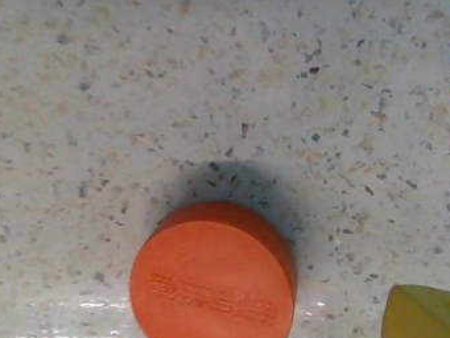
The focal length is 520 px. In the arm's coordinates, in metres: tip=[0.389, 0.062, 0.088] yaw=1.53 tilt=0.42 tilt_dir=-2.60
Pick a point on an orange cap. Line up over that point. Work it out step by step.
Orange cap: pixel (214, 279)
Where the gripper would land: (232, 216)
Error right in the picture ≈ -0.005 m
Error up in the picture ≈ -0.018 m
Picture right, in the arm's axes = (cos(yaw), sin(yaw)) = (cos(1.53), sin(1.53)) = (0.041, 0.999)
Picture up, in the arm's axes = (-sin(yaw), cos(yaw)) = (-0.999, 0.041)
Move = error right * picture right + error up * picture up = -0.005 * (0.041, 0.999) + (-0.018) * (-0.999, 0.041) = (0.018, -0.006) m
Target = tip + move = (0.389, 0.062) + (0.018, -0.006) = (0.407, 0.056) m
Distance to move = sqrt(0.018^2 + (-0.006)^2) = 0.019 m
Already lined up (within 0.02 m)? 0.019 < 0.02, so yes
